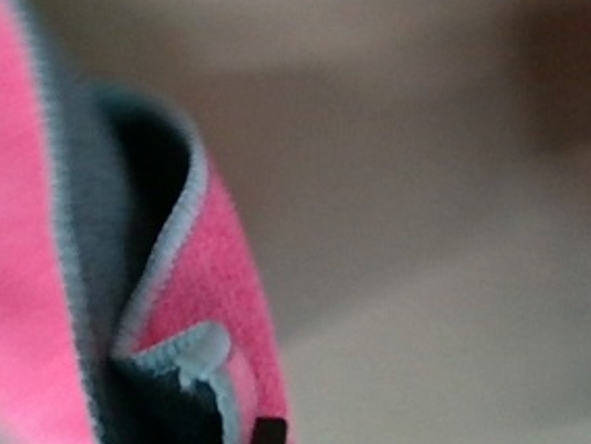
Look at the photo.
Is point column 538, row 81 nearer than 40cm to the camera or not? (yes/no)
yes
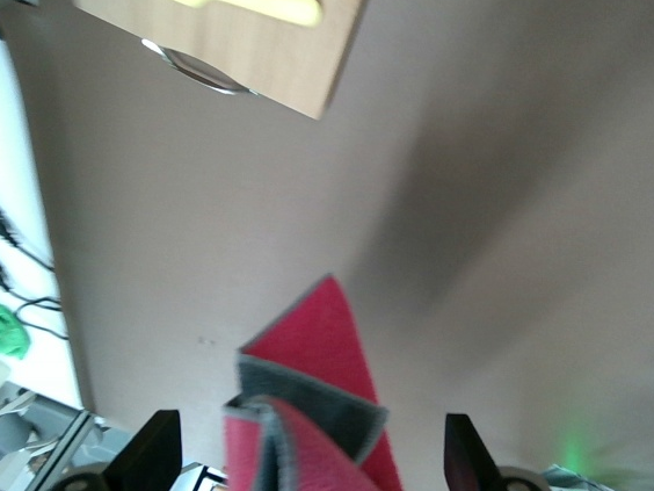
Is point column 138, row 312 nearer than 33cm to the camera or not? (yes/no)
no
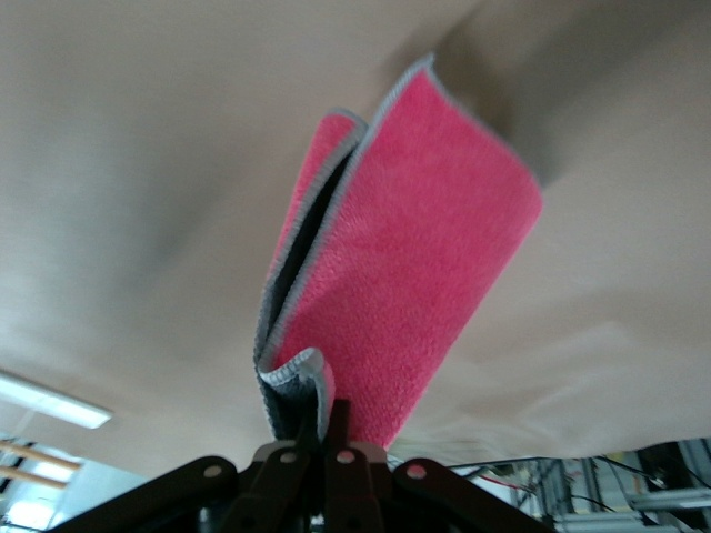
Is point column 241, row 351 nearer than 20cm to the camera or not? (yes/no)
no
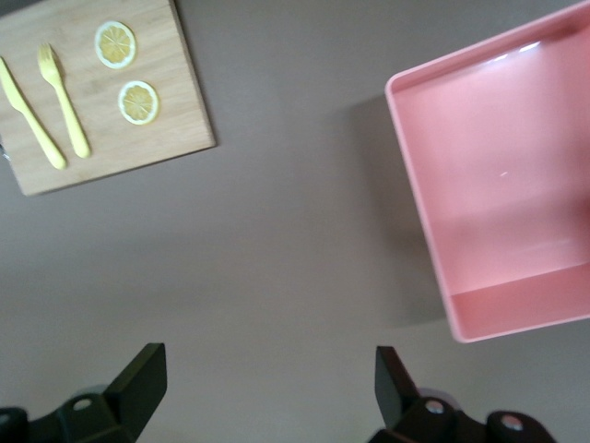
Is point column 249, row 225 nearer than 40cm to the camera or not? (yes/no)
no
